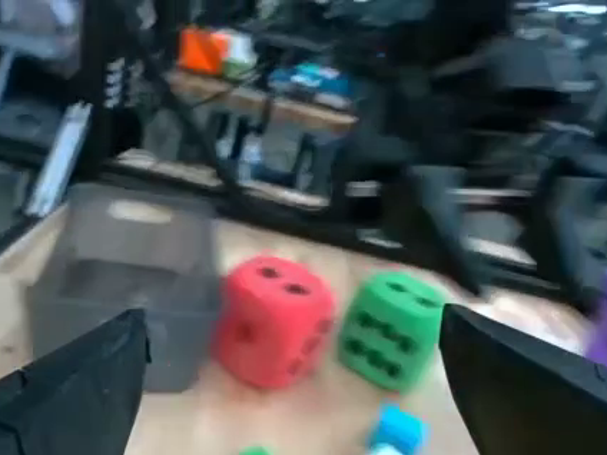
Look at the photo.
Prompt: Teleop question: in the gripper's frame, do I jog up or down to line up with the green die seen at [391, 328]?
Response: Down

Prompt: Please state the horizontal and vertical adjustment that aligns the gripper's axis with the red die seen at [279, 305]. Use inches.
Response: Right: 0.2 in and down: 4.1 in

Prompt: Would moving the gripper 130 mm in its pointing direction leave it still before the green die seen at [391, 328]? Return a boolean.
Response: True

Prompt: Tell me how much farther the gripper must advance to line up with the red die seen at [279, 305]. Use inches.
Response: Approx. 8.5 in

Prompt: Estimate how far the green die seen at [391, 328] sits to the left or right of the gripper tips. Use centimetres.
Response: Right: 10.0 cm

